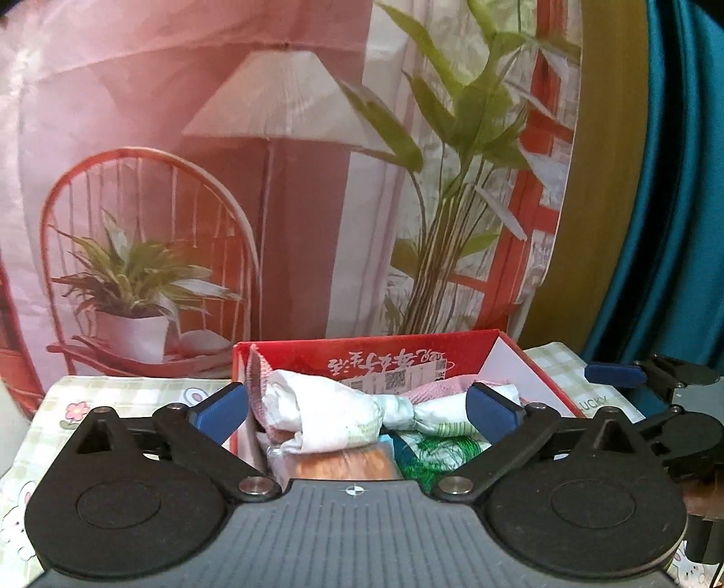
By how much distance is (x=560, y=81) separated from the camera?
0.393 meters

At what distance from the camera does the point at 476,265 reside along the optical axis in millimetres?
556

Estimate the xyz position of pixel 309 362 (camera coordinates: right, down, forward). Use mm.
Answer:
(-45, 57, 331)

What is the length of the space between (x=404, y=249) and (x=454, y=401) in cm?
28.9

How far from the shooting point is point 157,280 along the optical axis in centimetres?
42.8

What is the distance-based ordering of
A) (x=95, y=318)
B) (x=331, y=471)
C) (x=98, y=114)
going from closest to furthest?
(x=331, y=471)
(x=98, y=114)
(x=95, y=318)

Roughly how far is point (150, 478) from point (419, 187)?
484mm

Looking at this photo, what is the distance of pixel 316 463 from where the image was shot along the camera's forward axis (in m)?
0.231

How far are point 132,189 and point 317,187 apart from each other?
0.259 m

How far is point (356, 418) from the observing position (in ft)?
0.850

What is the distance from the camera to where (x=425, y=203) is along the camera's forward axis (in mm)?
484

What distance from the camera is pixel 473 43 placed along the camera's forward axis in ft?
1.175

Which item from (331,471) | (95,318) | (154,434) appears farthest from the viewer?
(95,318)

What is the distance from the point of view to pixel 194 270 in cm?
43.6

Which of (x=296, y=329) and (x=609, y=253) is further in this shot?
(x=609, y=253)

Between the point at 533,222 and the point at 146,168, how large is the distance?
0.607m

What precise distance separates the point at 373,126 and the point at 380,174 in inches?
2.72

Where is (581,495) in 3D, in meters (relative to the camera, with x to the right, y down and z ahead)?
(0.045, 0.037, 0.047)

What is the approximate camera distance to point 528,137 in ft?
1.454

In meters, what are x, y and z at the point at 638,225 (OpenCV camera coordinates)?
(0.625, -0.176, 0.532)

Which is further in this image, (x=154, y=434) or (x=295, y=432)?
(x=295, y=432)

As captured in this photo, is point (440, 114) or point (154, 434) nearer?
point (154, 434)

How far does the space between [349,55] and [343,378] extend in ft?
1.292
